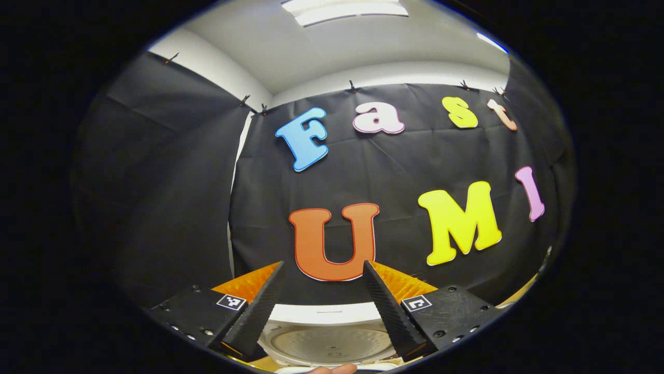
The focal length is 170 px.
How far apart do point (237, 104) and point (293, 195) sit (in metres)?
0.690

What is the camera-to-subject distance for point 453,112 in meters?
0.562

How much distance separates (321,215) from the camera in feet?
1.750

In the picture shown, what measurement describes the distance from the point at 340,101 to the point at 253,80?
1172 mm

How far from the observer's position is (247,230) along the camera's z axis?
54.0 cm

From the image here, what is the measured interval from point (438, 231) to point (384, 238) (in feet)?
0.596

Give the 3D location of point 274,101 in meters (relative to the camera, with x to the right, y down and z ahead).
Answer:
(-0.566, -1.013, 1.365)

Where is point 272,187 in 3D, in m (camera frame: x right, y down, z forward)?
(-0.225, -0.013, 0.608)

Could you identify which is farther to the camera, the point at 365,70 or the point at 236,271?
the point at 365,70

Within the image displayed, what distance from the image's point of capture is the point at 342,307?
38.7 cm

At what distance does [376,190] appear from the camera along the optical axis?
53.3cm

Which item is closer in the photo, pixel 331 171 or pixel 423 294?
pixel 423 294

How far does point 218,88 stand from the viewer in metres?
0.563

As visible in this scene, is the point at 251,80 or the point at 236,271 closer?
the point at 236,271

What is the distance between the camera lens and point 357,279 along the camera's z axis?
1.401 feet

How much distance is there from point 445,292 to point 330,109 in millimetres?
834

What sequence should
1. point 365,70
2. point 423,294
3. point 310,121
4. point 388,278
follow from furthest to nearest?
1. point 365,70
2. point 310,121
3. point 388,278
4. point 423,294

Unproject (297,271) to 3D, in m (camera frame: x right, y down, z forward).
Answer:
(-0.108, 0.295, 0.465)

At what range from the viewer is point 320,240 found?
50.0cm

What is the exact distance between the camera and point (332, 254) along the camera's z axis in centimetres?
47.6

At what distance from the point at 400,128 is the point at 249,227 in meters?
0.744

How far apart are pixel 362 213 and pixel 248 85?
1592mm

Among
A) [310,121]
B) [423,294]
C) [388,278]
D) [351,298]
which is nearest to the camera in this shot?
[423,294]
